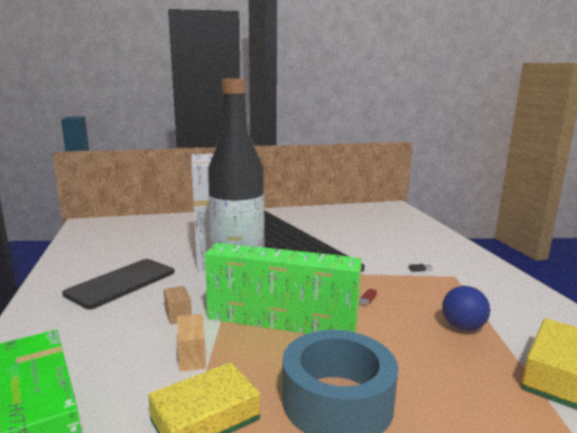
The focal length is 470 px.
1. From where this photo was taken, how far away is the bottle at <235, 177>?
596 mm
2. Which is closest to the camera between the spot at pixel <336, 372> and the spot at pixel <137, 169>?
the spot at pixel <336, 372>
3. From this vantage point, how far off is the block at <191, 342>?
496 mm
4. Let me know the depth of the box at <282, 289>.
569 mm
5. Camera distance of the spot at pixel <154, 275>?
714 mm
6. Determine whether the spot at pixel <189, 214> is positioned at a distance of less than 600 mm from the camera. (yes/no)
no
